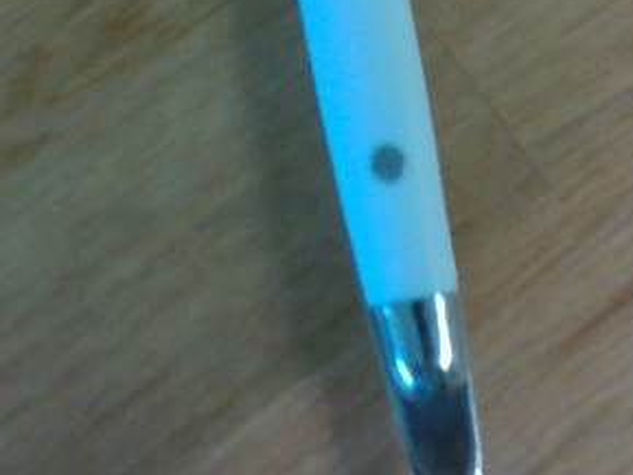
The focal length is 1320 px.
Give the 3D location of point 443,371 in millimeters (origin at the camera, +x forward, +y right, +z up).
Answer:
(190, 18, -19)

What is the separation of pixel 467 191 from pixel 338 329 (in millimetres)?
29

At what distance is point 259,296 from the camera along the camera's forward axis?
0.203 metres

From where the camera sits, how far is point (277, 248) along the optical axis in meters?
0.203

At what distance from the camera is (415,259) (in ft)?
0.621

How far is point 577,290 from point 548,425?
2.1cm

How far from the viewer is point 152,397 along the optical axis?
0.661 ft

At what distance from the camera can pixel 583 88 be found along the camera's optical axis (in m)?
0.206

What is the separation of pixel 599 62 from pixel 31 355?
0.097m

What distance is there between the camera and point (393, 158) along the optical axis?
189 millimetres

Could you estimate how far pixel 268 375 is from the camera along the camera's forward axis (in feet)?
0.664

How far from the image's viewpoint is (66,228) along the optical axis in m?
0.201

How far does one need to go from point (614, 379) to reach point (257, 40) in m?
0.074

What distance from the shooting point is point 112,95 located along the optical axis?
202 mm

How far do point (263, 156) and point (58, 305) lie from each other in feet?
0.127

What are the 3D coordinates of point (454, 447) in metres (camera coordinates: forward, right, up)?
(0.194, 0.019, -0.030)

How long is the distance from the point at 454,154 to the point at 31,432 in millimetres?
77

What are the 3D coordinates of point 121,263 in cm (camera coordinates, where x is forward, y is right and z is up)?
(20.1, -3.0, -0.4)
